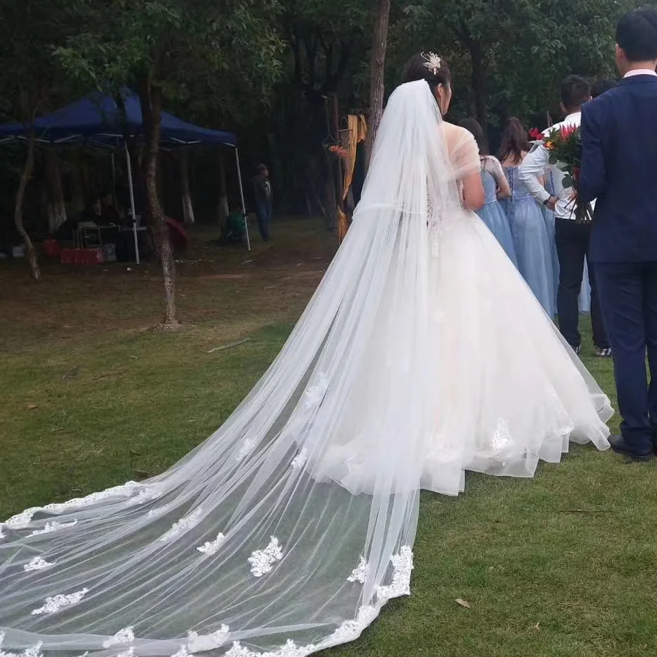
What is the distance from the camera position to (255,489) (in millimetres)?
3527

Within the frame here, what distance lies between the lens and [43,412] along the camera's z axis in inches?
234

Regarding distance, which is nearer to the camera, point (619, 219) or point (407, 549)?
point (407, 549)

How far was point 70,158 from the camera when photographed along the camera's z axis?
1022 inches

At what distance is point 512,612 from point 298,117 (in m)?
23.4

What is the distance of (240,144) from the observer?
2835 cm

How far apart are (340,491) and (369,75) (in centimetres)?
1368

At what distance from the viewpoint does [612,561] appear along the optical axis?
3.04m

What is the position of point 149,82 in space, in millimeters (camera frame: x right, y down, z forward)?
(-2139, -2931, 9907)

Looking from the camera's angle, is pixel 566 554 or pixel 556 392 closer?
pixel 566 554

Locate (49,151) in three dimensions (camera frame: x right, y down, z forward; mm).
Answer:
(-7368, -4687, 21984)

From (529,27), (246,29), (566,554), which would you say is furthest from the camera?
(529,27)

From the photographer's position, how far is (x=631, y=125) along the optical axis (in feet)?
12.2

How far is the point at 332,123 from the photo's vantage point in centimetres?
1548

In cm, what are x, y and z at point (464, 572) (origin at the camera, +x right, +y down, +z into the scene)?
(50, 91, 305)

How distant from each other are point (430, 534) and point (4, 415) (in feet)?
12.2

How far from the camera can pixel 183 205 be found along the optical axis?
26443 millimetres

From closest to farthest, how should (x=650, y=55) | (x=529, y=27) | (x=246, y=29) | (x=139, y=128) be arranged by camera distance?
(x=650, y=55) < (x=246, y=29) < (x=529, y=27) < (x=139, y=128)

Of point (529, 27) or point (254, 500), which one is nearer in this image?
point (254, 500)

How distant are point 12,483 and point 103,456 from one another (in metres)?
0.54

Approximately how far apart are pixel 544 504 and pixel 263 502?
122cm

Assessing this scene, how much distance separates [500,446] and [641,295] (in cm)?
99

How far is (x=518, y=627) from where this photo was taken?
268 centimetres
